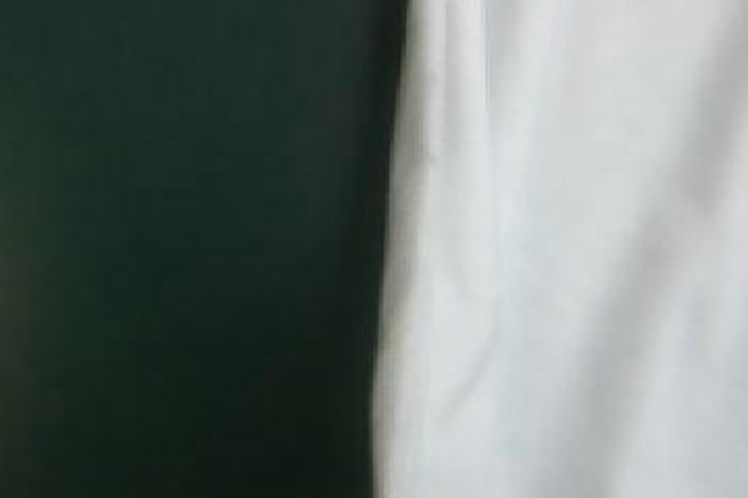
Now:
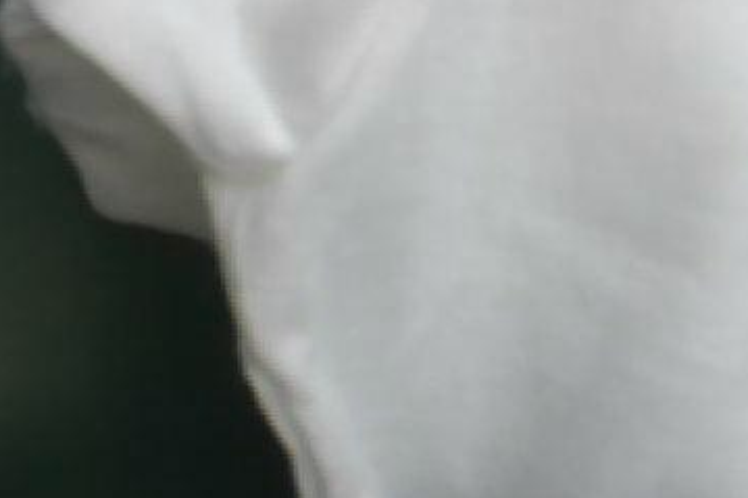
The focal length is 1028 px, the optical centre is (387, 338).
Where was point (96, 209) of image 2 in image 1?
out of view
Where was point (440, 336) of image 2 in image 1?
out of view
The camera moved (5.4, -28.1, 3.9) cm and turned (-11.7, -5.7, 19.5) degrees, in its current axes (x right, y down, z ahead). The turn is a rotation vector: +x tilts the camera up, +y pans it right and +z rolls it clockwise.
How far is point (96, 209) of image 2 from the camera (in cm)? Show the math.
In image 1: out of view, so can't triangulate
Depth ≈ 11.9 cm
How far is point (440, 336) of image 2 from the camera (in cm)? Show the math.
In image 1: out of view, so can't triangulate
Depth ≈ 12.6 cm
